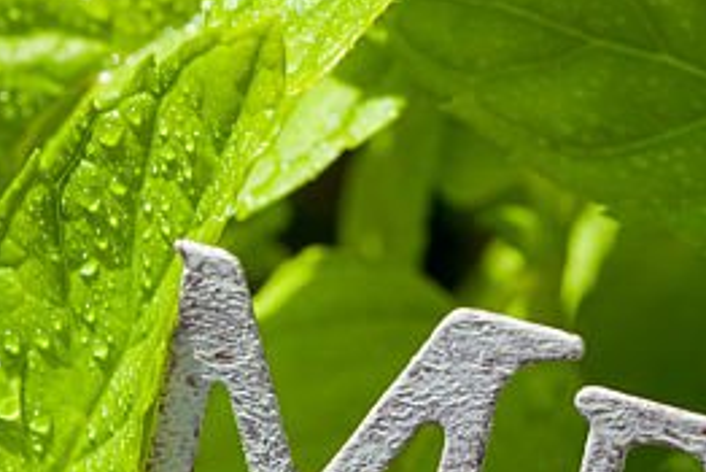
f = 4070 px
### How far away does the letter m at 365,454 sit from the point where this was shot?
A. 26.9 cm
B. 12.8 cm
A. 26.9 cm

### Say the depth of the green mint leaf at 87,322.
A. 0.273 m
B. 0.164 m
A. 0.273 m

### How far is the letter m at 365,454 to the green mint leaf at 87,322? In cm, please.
2.1 cm

